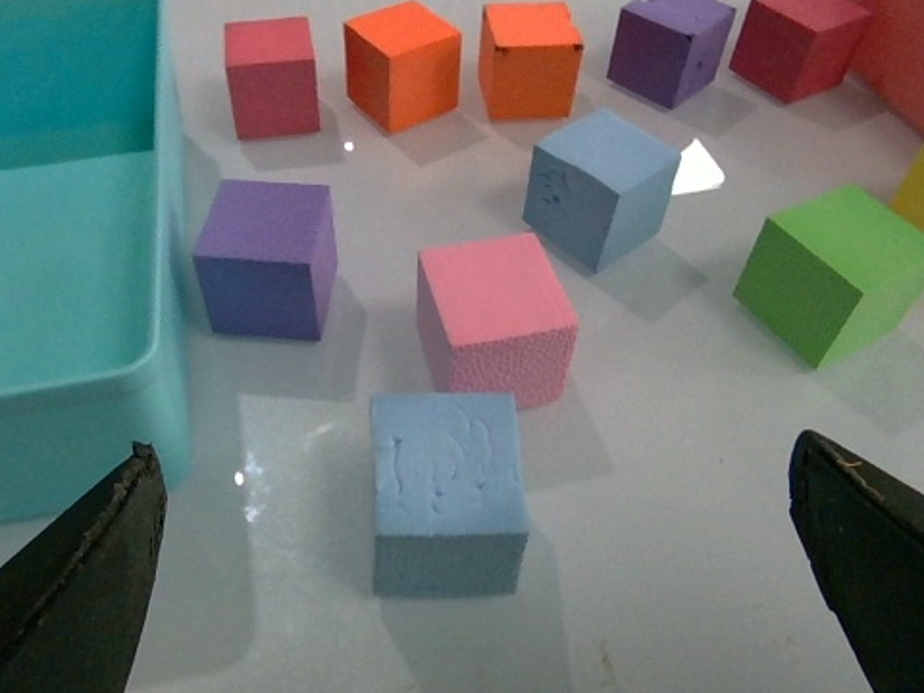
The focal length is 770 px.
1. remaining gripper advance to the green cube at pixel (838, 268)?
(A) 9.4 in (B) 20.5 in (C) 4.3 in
A
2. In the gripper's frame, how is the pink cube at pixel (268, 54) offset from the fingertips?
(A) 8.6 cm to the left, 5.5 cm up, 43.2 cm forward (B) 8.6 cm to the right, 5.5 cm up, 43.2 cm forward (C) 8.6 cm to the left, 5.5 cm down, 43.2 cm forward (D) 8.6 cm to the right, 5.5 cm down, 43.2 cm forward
C
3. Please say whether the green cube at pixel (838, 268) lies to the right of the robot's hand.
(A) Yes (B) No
A
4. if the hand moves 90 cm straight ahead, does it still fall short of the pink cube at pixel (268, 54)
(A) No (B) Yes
A
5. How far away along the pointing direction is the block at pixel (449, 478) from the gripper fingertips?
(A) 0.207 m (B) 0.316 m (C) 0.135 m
C
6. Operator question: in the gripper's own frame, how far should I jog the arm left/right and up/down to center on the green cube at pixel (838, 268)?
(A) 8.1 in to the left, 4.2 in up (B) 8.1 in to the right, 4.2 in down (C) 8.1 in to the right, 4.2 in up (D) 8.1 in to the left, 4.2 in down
B
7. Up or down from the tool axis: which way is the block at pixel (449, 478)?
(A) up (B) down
B
